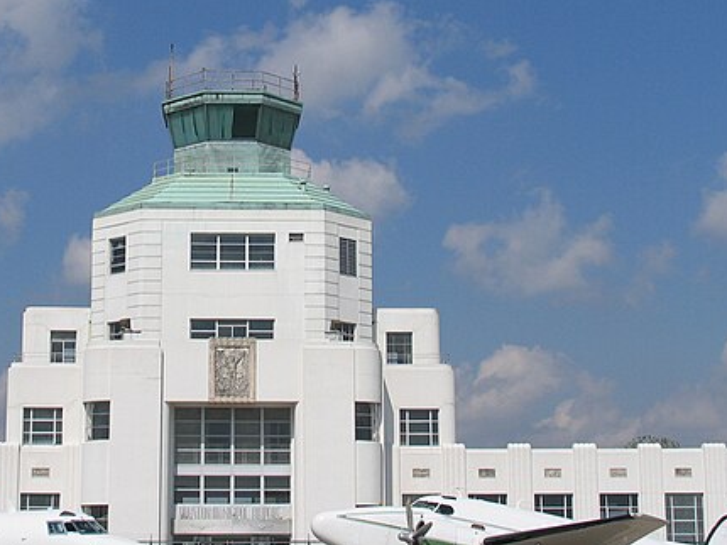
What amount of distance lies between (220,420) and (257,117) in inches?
617

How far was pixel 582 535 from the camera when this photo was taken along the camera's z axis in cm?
3425

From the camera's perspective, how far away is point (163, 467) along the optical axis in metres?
54.7

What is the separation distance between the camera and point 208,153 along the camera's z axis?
6304 cm

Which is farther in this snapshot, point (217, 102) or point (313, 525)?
point (217, 102)

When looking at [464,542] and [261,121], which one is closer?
[464,542]

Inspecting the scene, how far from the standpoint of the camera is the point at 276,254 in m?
57.4

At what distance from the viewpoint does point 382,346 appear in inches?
2511

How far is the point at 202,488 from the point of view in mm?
55964

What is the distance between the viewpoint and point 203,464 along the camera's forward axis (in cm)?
5615

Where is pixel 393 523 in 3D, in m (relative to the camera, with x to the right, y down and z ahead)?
(0.81, 7.08, 36.42)

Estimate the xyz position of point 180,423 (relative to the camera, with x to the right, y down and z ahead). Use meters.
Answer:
(-8.16, 6.74, 56.33)

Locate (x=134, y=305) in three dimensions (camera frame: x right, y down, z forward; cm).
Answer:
(-1025, 149, 5635)

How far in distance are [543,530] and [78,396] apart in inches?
1191

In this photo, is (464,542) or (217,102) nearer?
(464,542)

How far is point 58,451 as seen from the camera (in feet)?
186

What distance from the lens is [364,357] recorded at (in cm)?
5654

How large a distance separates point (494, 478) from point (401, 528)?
23393 millimetres

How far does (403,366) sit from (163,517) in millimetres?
14193

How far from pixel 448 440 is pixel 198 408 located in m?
12.0

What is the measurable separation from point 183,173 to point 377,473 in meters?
17.9
